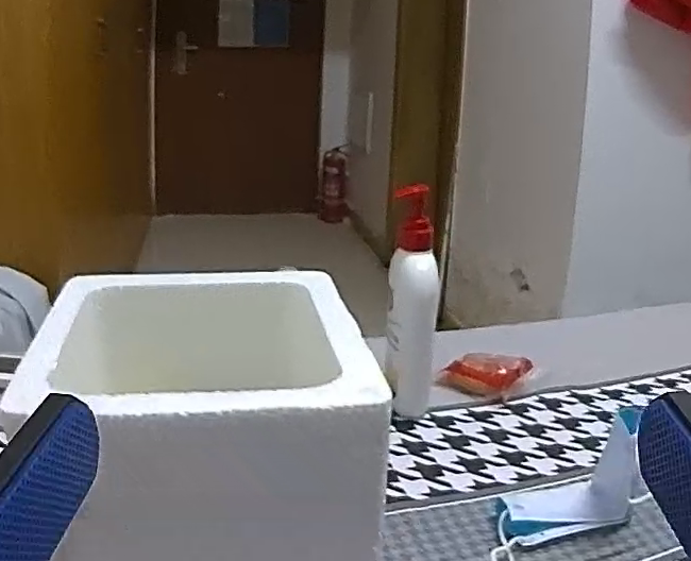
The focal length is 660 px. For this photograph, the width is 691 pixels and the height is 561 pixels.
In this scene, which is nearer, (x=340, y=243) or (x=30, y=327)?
(x=30, y=327)

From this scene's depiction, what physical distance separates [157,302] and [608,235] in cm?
145.9

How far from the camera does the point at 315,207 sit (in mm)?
4201

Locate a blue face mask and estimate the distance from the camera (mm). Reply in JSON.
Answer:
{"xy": [565, 525], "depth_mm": 415}

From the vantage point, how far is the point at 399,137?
3.03 m

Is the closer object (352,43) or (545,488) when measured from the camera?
(545,488)

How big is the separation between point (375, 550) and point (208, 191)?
3887 mm

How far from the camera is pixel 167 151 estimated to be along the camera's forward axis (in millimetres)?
3898

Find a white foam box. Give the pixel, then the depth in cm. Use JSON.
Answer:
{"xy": [214, 466], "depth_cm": 27.7}

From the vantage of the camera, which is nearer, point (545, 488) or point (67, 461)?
point (67, 461)

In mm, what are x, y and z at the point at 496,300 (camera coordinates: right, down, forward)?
(485, 68, 2069)

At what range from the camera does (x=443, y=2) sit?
275.2 centimetres

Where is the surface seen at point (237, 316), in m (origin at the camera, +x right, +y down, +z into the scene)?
(-0.070, 0.024, 0.424)

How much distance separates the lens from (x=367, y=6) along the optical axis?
342.6cm

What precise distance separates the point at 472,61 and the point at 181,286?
76.78 inches

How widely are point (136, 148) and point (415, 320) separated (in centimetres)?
282.8

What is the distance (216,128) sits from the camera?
12.826 feet

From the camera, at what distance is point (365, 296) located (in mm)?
2913

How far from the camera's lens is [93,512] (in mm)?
272
